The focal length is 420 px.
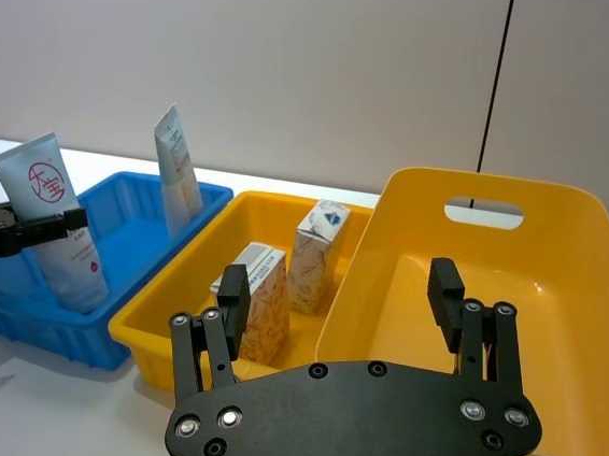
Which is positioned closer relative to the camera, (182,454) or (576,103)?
(182,454)

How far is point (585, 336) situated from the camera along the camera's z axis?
35.6 centimetres

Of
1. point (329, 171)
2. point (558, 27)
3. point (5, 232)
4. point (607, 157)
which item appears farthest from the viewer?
point (329, 171)

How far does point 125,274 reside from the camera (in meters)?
0.499

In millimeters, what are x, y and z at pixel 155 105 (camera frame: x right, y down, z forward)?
(-238, -196, 684)

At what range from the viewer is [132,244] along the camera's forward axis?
0.545 m

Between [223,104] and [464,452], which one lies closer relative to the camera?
[464,452]

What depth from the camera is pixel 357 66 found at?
0.536 m

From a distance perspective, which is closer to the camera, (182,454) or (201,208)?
(182,454)

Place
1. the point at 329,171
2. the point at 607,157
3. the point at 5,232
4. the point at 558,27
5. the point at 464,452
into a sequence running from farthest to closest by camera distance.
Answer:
the point at 329,171 > the point at 607,157 > the point at 558,27 > the point at 5,232 > the point at 464,452

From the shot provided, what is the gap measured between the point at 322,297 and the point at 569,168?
33.9 centimetres

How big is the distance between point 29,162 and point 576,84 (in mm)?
531

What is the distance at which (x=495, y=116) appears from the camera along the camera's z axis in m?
0.496

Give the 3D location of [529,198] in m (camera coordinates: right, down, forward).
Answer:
(0.235, -0.031, 0.428)

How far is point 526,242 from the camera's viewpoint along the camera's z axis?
0.456 m

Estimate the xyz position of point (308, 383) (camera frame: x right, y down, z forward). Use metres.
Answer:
(0.001, 0.043, 0.118)

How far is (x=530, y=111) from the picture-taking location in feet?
1.554

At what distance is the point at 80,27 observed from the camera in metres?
0.641

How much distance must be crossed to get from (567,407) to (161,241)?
1.541ft

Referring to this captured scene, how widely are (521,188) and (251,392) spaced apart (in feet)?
1.307

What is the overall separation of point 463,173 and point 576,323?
17.9cm

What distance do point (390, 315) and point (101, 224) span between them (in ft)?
1.238

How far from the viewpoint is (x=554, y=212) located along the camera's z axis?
42.8 centimetres
